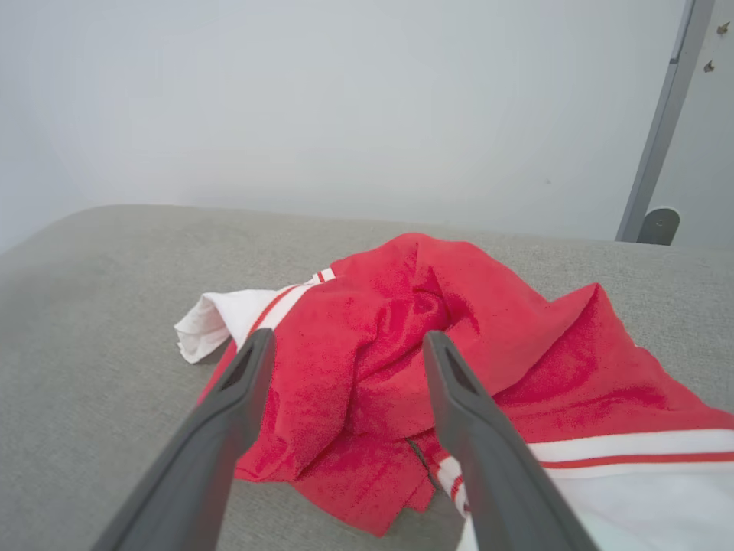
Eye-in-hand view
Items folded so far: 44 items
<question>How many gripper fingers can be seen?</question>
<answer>Two fingers</answer>
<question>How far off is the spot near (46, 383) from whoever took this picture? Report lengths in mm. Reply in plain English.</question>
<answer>The distance between the camera and the spot near (46, 383) comes out to 285 mm.</answer>
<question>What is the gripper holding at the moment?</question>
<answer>The gripper doesn't appear to be holding anything.</answer>
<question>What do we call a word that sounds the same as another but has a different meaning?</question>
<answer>A word like that is called a homophone.</answer>
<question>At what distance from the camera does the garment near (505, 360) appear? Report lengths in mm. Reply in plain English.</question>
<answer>Seen from the camera, the garment near (505, 360) lies at a depth of 168 mm.</answer>
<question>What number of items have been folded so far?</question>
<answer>44 items</answer>
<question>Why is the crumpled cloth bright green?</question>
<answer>It isn't green; it's red and white.</answer>
